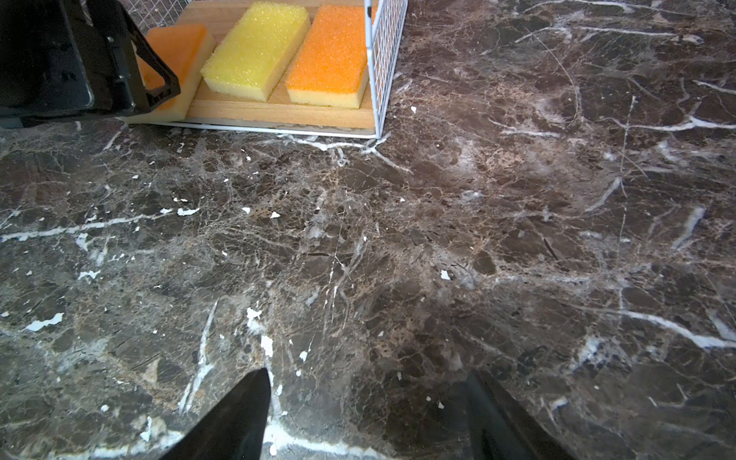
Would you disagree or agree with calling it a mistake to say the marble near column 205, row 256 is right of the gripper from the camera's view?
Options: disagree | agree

agree

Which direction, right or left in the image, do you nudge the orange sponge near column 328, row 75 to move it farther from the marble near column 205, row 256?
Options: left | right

right

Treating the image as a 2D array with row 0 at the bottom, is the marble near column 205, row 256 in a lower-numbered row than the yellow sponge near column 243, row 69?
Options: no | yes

yes

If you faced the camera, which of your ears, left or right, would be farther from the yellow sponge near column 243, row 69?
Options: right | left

left

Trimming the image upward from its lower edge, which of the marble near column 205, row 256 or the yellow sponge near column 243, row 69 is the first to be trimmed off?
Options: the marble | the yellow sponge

the marble

